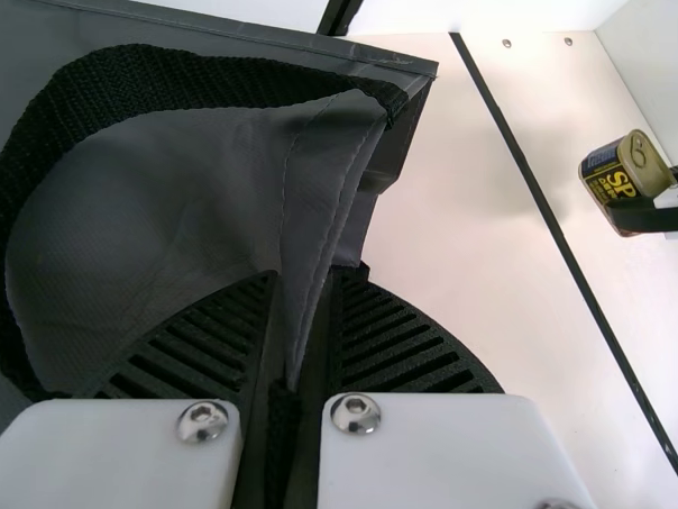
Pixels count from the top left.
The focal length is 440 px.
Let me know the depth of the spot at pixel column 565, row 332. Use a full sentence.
The z-distance from the camera to the spot at pixel column 565, row 332 is 45.3 cm.

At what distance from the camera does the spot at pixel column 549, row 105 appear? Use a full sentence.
The camera sees the spot at pixel column 549, row 105 at a depth of 56.9 cm.

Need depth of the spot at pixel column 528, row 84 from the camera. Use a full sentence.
The spot at pixel column 528, row 84 is at a depth of 56.6 cm.

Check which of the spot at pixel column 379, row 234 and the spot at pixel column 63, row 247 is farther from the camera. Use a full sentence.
From the camera's viewpoint, the farther of the spot at pixel column 379, row 234 and the spot at pixel column 63, row 247 is the spot at pixel column 379, row 234.

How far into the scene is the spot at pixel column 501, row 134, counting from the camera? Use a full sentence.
Seen from the camera, the spot at pixel column 501, row 134 lies at a depth of 51.4 cm.

